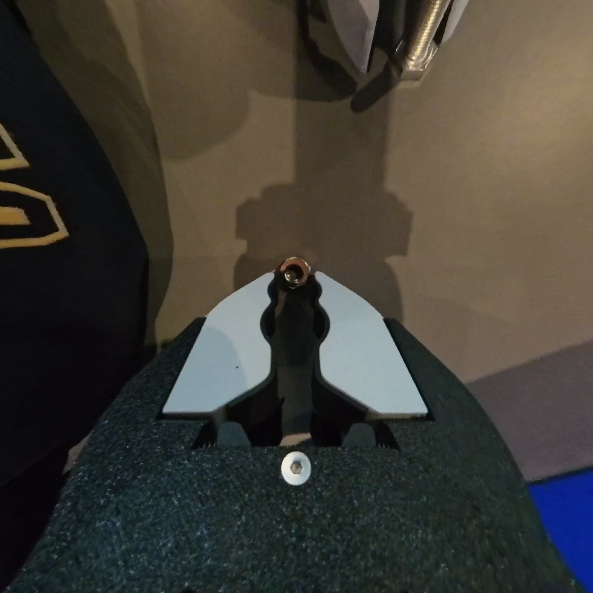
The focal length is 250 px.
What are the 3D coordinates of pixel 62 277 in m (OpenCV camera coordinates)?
(-0.098, -0.008, 0.104)

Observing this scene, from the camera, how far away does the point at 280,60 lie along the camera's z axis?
0.132 meters

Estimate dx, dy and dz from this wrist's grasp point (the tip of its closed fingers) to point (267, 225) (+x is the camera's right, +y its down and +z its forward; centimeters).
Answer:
(-1.6, -3.1, 0.5)

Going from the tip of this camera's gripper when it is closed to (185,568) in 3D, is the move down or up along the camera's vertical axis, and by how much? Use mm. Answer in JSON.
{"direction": "down", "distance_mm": 51}

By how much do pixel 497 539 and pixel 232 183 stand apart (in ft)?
0.543

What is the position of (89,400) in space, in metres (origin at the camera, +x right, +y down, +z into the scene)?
(-0.102, 0.051, 0.122)

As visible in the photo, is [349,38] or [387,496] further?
[349,38]

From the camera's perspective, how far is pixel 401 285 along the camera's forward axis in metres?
0.141

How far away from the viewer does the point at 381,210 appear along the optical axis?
0.448ft

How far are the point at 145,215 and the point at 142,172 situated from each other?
1.00 inches

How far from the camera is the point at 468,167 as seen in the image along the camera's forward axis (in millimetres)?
127

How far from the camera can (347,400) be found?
6.5cm

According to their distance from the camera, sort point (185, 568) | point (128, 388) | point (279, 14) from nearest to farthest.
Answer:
point (185, 568), point (128, 388), point (279, 14)

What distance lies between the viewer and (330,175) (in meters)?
0.138

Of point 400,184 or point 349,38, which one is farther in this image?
point 400,184

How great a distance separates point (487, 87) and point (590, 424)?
7.28 inches

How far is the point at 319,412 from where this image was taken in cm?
7.6

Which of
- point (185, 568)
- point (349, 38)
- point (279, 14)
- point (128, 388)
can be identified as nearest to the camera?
point (185, 568)

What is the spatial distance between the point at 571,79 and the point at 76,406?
10.78 inches

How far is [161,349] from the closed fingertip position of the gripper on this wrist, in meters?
0.109

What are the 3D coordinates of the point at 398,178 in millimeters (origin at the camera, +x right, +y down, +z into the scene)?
(54, -63, 133)

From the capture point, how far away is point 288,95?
0.134 metres

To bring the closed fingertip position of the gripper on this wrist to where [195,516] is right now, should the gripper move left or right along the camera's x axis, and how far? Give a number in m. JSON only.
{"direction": "left", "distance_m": 0.017}

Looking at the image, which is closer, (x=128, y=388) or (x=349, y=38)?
(x=128, y=388)

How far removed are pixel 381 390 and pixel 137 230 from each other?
16.5 centimetres

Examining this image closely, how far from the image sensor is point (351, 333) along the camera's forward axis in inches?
3.38

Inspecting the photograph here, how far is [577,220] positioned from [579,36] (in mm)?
81
